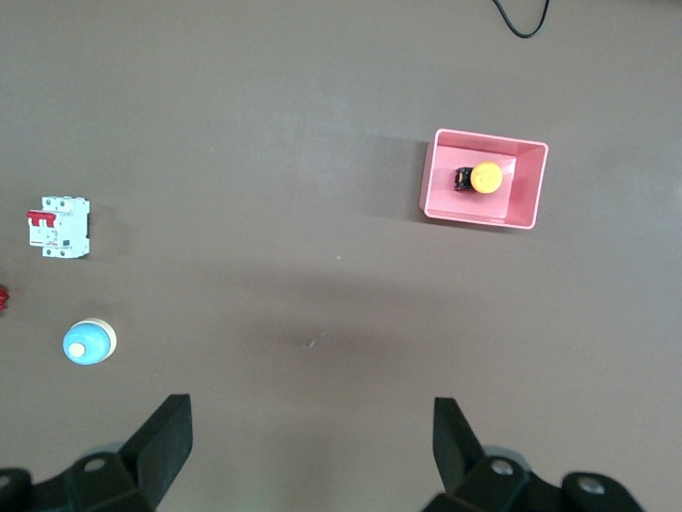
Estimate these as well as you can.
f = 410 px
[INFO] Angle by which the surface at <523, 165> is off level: 83°
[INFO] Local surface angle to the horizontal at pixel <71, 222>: 83°
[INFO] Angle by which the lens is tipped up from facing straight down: 8°
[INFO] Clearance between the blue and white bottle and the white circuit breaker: 9 cm
